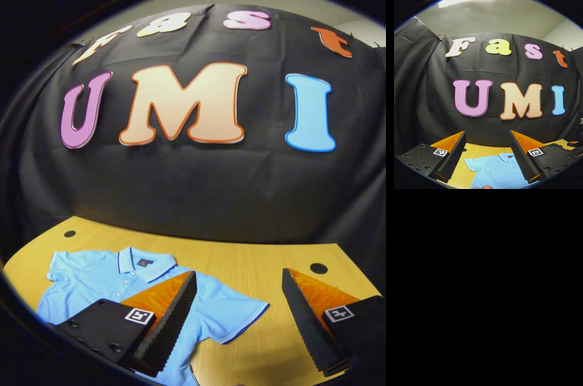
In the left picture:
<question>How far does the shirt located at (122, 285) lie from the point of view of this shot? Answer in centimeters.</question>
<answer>32.6 centimeters</answer>
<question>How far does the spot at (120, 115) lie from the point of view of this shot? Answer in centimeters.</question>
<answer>45.6 centimeters</answer>
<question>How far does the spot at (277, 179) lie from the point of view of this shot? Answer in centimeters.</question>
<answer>41.8 centimeters</answer>
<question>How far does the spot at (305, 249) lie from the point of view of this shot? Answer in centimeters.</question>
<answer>41.3 centimeters</answer>
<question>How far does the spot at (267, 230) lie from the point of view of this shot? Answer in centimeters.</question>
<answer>47.3 centimeters</answer>
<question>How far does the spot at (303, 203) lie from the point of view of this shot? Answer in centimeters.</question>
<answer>42.1 centimeters</answer>
